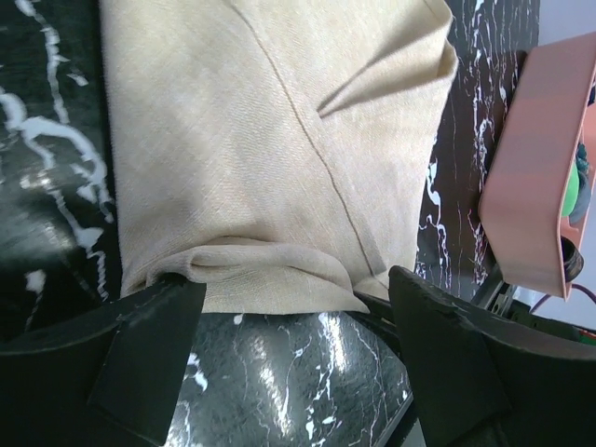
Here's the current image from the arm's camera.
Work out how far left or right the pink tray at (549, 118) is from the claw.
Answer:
right 29.8 cm
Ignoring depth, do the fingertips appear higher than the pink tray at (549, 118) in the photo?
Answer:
no
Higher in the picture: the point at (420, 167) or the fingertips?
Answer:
the point at (420, 167)
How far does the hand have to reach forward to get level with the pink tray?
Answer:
29.5 cm
